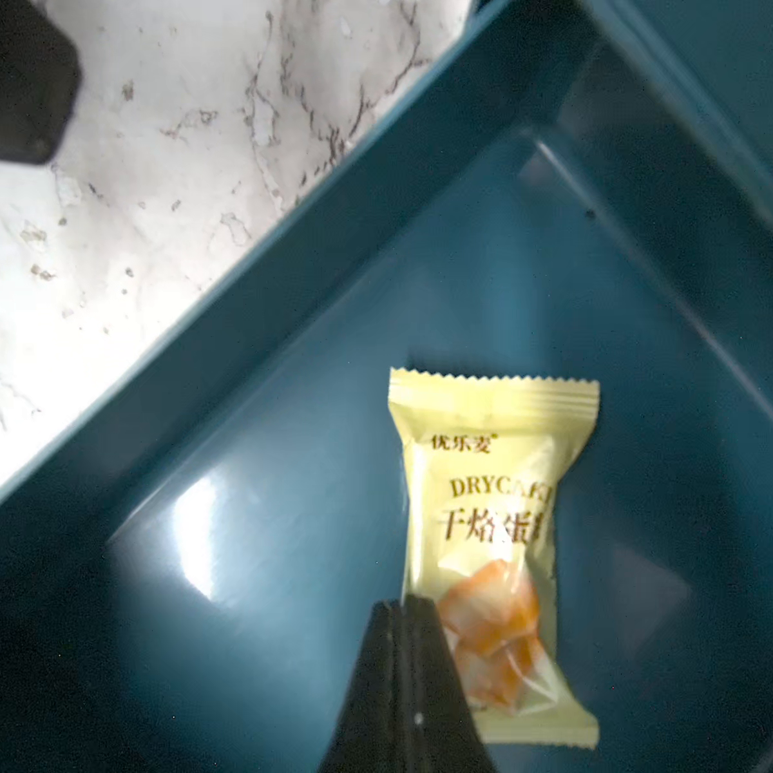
Prompt: Which way is the pale yellow cookie packet, left or right of the gripper jaws?
Response: right

Prompt: Distance the end effector must still advance to draw level with the pale yellow cookie packet? In metres, please. A rough figure will do. Digits only.
Response: 0.03

Prompt: Find the gripper-frame vertical offset from the pointing axis to the pale yellow cookie packet. In metres, please. A rough figure will do. Digits only. Count down as positive.
Response: -0.03

